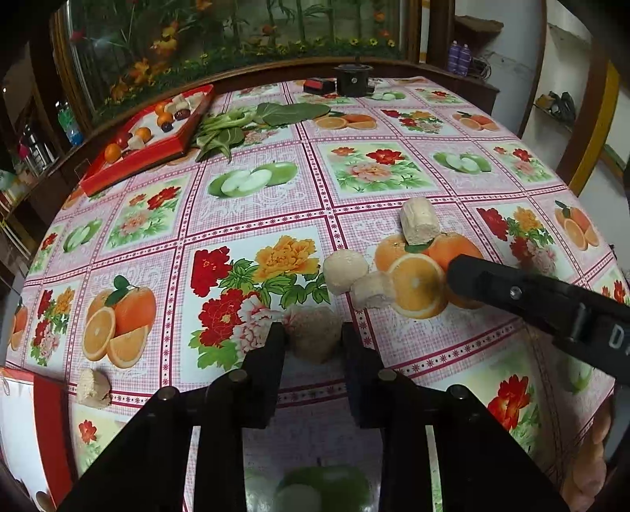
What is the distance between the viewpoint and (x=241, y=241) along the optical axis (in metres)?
0.168

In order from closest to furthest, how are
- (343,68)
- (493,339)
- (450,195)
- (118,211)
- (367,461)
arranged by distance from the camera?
(367,461), (493,339), (450,195), (118,211), (343,68)

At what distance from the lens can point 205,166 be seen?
23.8 cm

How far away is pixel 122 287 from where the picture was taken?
0.499 feet

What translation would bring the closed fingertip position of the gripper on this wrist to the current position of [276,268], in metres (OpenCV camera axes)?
(-0.023, -0.034, 0.023)

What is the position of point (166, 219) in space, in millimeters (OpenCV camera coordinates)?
(-132, -43, 189)

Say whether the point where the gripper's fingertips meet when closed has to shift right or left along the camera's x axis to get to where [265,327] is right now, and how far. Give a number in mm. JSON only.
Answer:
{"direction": "left", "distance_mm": 26}

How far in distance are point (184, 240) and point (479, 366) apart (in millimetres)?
223

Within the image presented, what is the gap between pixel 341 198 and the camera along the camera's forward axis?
18.8cm

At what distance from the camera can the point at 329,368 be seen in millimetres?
117

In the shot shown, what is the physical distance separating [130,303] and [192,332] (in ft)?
0.217

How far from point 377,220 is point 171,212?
0.590 ft

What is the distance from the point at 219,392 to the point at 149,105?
1.261 metres

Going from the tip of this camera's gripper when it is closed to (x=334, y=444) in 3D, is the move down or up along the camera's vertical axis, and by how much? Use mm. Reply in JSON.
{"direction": "down", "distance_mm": 50}

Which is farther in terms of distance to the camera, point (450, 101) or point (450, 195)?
point (450, 101)

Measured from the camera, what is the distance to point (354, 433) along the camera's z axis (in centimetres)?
9.7

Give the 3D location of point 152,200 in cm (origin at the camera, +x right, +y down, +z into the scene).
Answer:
(-17.2, -7.2, 21.3)

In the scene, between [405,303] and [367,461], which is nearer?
[367,461]

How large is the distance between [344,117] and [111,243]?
0.327 meters

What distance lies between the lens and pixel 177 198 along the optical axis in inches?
8.14

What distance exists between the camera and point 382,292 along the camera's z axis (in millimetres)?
118

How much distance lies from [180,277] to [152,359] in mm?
62

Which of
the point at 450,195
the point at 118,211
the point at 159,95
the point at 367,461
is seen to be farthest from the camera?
the point at 159,95

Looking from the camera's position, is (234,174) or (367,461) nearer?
(367,461)

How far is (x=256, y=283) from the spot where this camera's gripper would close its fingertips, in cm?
4.6

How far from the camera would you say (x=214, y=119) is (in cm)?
28.7

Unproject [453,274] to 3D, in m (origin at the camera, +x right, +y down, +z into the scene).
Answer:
(0.066, 0.004, 0.100)
